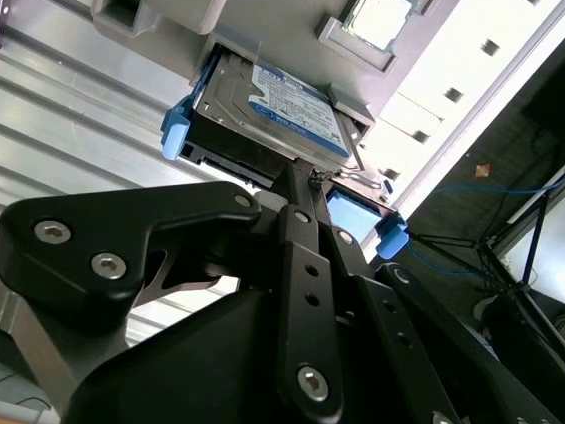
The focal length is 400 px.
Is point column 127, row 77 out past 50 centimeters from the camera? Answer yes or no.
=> No.
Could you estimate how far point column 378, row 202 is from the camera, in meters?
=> 0.183 meters or so.
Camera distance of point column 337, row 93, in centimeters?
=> Looks like 28.9 centimeters.
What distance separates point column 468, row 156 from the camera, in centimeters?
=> About 121.9 centimeters.
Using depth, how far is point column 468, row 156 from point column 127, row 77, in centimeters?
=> Best guess: 115.0 centimeters.
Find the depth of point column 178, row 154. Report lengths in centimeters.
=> It's roughly 16.5 centimeters from the lens.
